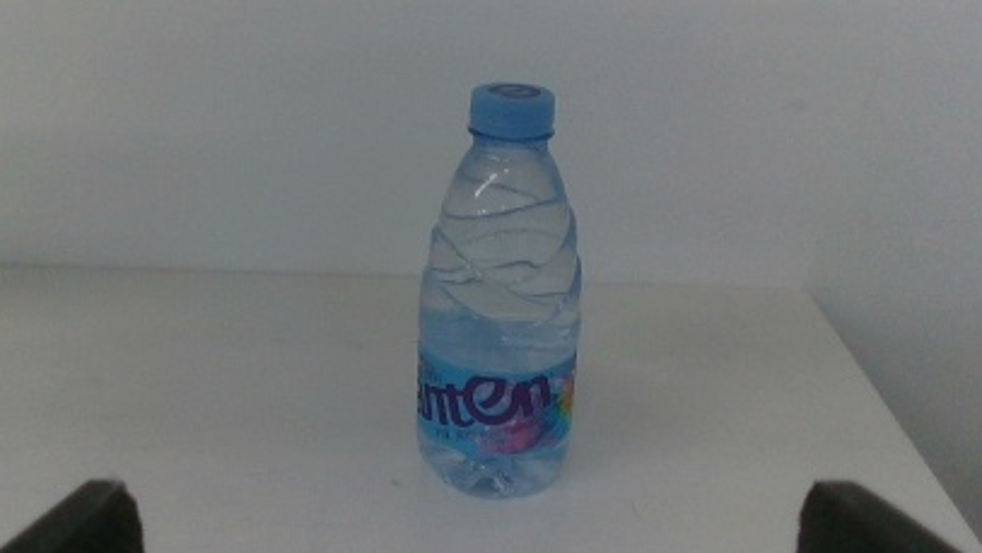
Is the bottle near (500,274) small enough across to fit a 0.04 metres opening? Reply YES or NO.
NO.
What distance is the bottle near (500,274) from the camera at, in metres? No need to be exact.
0.43
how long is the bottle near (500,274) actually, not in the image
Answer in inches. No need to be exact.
7
